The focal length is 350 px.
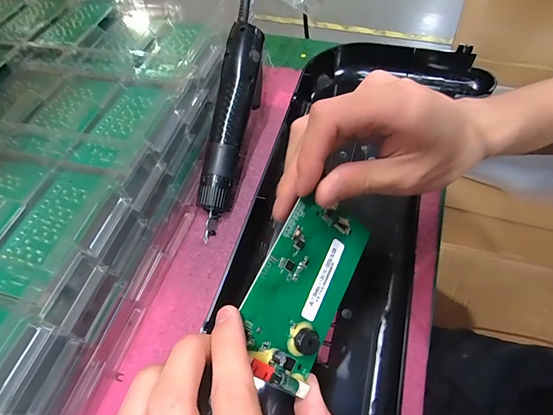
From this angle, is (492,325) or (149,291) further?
(492,325)

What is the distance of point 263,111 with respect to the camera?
1.401 ft

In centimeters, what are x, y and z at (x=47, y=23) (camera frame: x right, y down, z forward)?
(-27.8, -22.3, 42.2)

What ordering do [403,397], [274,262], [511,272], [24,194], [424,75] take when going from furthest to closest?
[511,272], [424,75], [24,194], [403,397], [274,262]

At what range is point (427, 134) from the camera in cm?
18.5

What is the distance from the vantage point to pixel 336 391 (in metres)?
0.264

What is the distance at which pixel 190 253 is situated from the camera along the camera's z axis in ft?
1.085

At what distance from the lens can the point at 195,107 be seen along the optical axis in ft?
1.173

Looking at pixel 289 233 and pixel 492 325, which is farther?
pixel 492 325

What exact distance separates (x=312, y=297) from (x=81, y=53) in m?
0.371

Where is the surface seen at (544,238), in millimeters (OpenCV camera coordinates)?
(656, 76, 854)

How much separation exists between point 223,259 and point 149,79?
0.200 meters

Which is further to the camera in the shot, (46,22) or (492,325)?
(492,325)

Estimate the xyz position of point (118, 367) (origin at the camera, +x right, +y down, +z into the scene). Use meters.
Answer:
(-0.126, 0.128, 0.279)

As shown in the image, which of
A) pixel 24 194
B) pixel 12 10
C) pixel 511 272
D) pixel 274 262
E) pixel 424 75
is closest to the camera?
pixel 274 262

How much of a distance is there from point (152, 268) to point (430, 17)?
6.704 feet

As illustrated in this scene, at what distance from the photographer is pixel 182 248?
334mm

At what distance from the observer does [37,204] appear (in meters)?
0.284

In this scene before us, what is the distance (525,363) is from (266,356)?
1.298 feet

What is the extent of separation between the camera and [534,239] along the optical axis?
2.816 feet

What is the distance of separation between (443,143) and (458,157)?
0.018 meters

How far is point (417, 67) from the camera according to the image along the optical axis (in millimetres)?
411

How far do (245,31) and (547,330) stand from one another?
64.7 centimetres
